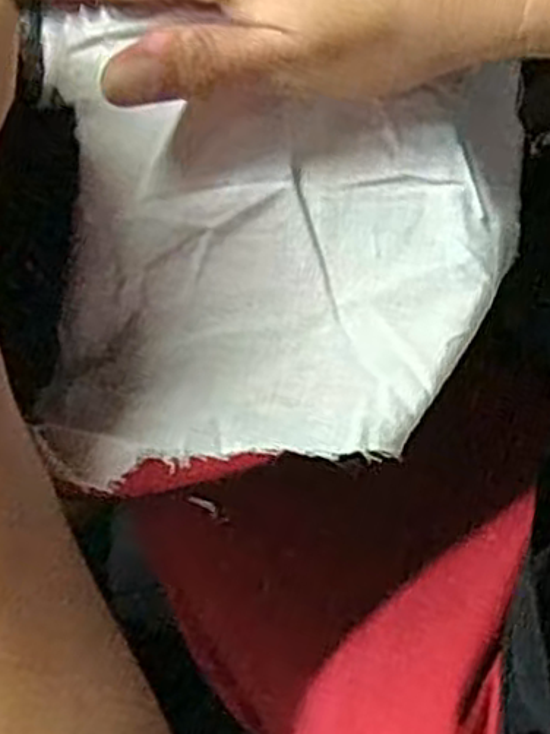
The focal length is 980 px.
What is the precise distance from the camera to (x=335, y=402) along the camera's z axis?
10.58 inches

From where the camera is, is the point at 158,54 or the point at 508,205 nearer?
the point at 158,54

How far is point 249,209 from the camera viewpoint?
0.294 meters

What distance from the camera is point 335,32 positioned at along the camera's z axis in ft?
0.863

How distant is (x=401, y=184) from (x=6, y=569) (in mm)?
166

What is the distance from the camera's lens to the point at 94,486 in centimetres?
24.4

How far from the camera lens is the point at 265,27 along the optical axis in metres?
0.266

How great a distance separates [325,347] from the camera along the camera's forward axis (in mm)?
284

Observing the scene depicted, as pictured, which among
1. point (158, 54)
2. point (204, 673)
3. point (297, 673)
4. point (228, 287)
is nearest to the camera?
point (158, 54)

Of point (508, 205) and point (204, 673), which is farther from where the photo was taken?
point (204, 673)

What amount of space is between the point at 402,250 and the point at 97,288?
0.305ft

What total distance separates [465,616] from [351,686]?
61mm

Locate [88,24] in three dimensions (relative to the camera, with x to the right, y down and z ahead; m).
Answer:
(-0.058, -0.108, 0.303)

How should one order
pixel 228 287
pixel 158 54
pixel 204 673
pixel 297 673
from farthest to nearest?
1. pixel 204 673
2. pixel 297 673
3. pixel 228 287
4. pixel 158 54

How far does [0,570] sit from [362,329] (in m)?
0.126

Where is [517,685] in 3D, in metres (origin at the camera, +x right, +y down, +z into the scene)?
(0.092, 0.119, 0.376)

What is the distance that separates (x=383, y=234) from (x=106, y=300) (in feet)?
0.284

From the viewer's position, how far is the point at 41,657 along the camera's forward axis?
0.666 ft

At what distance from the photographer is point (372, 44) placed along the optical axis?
10.44 inches

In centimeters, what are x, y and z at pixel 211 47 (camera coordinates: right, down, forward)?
(-1.8, -8.9, 26.6)

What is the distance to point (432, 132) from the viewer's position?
0.983 ft

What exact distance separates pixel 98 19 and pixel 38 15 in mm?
22

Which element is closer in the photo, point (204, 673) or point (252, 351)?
point (252, 351)
